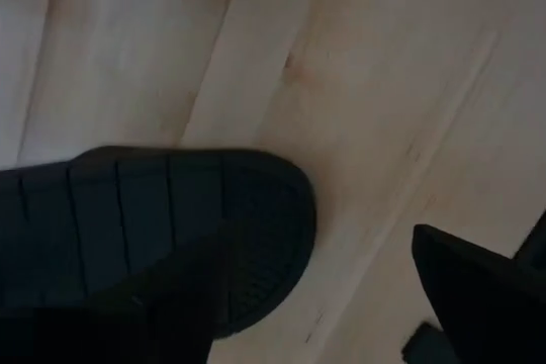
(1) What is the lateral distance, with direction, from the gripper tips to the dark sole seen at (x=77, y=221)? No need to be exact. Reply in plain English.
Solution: Lining my fingers up with the dark sole seen at (x=77, y=221) takes a sideways move of 12 centimeters to the left.
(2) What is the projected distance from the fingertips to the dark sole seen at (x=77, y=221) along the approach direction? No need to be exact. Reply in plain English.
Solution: To be level with the dark sole seen at (x=77, y=221), the gripper must still advance 5 centimeters.
